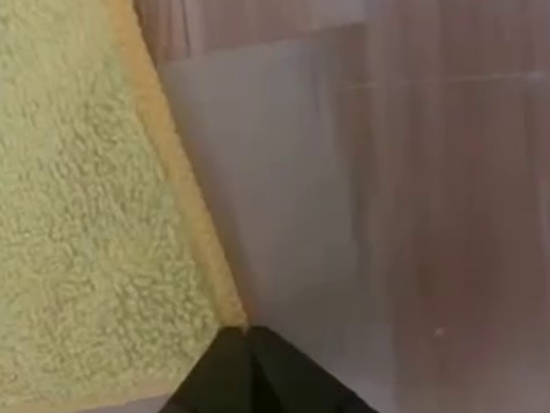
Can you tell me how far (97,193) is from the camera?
0.111m

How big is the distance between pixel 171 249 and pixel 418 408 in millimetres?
54

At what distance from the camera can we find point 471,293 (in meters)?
0.101

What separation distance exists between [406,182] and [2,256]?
8.5cm

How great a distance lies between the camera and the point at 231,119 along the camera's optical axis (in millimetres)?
104

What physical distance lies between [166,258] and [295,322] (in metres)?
0.028

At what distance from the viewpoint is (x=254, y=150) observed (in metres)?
0.104

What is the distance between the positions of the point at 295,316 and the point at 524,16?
0.060 meters

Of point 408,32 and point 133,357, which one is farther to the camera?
point 133,357

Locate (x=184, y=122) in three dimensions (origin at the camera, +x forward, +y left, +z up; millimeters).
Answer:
(106, 17, 15)

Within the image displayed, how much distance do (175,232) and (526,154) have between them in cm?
6.0

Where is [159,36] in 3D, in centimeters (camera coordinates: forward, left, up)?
(10.4, 2.1, 3.1)

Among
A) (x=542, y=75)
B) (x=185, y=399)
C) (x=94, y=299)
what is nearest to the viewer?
(x=185, y=399)

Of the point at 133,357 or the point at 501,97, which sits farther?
the point at 133,357

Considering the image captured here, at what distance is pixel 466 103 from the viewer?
9.6 cm

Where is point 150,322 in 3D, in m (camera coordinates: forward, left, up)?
(0.114, 0.026, -0.024)

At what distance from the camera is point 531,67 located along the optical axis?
94 mm

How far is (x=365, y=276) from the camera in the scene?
10.4 centimetres

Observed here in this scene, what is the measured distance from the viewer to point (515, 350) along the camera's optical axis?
10.1 centimetres

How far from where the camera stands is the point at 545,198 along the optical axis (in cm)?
9.7

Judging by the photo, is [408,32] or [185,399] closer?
[185,399]

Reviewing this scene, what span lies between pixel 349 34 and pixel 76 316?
0.077 metres

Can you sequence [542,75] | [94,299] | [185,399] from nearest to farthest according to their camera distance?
1. [185,399]
2. [542,75]
3. [94,299]
